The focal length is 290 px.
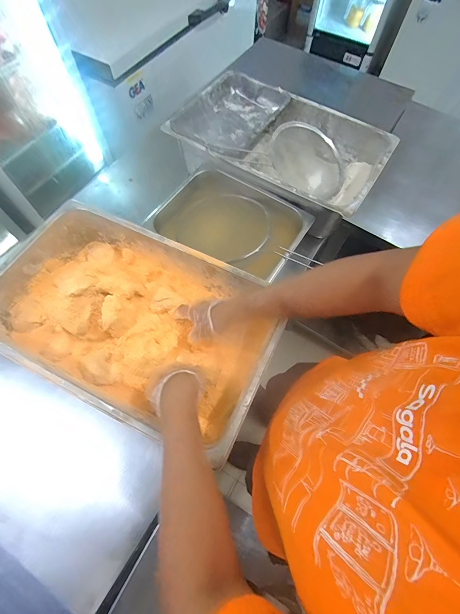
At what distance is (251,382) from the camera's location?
1.541 ft

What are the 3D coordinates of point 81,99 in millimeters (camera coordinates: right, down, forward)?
(-619, -864, 1195)

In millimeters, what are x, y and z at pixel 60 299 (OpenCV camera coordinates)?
(-320, -15, 543)

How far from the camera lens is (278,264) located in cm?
62.8

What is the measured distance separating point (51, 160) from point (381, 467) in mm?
1596

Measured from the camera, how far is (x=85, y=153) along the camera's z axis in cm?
135.5

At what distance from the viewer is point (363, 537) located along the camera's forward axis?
0.206 m

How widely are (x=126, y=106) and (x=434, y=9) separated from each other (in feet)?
5.547

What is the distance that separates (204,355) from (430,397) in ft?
1.391

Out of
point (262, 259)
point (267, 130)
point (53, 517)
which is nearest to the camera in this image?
point (262, 259)

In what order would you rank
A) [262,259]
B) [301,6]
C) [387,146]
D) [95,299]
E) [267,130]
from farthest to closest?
[301,6]
[267,130]
[387,146]
[262,259]
[95,299]

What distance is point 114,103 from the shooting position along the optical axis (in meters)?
1.241

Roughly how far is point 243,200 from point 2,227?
3.726ft

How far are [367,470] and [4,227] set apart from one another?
1.551 m

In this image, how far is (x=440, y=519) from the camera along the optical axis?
187 mm

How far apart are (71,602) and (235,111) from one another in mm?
1641

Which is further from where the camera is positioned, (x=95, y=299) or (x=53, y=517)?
(x=53, y=517)

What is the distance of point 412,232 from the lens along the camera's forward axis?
79.2 cm

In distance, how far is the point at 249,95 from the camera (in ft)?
2.687

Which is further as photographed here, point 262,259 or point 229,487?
point 229,487

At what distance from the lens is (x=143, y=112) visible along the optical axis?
51.62 inches

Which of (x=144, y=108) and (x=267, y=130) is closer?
(x=267, y=130)

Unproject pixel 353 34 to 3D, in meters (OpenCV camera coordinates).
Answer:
(0.889, -1.958, 2.062)
